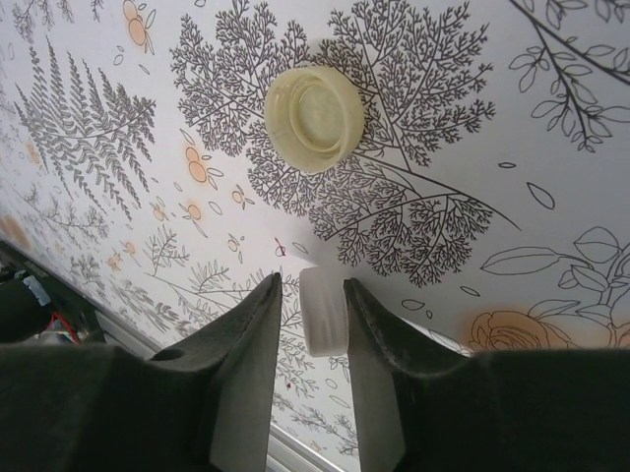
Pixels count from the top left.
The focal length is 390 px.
Of the white cap at pixel (x=324, y=315) and the yellow cap at pixel (x=315, y=118), the one closer to the gripper's fingertips is the white cap.
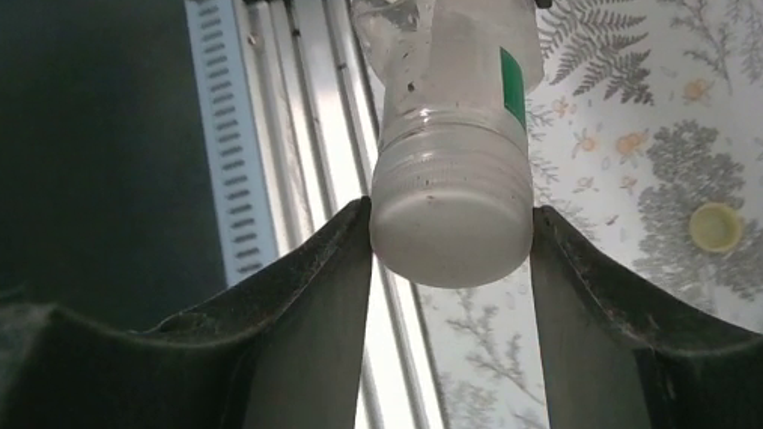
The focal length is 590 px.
Of the pale yellow-green cap at pixel (x=714, y=226) and the white cap at pixel (x=444, y=216), the one closer to the gripper's fingertips is the white cap.
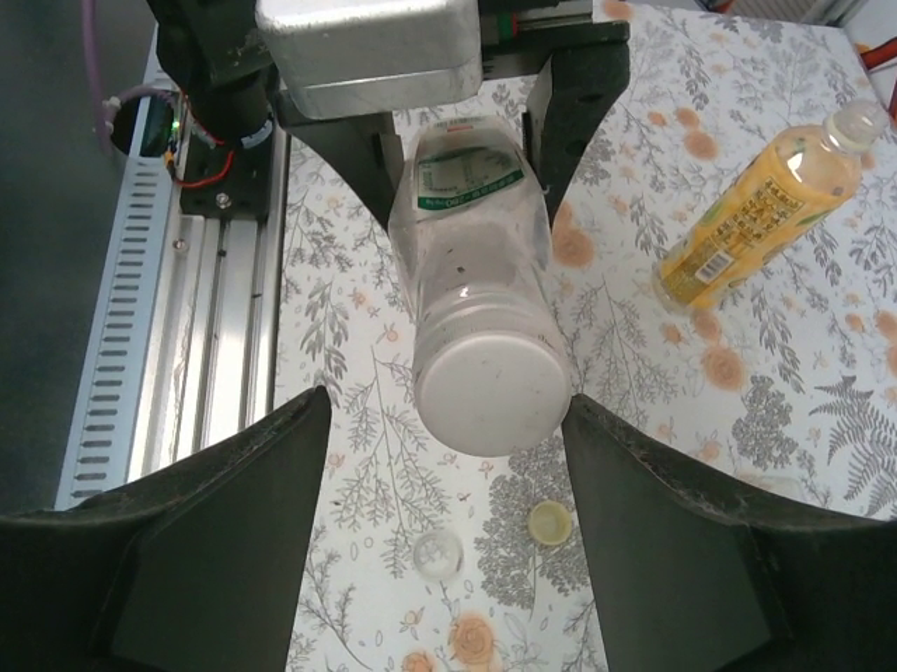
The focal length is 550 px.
Of the yellow bottle at pixel (x=764, y=210) and the tea bottle at pixel (x=470, y=280), the one closer to the gripper's fingertips is the tea bottle.
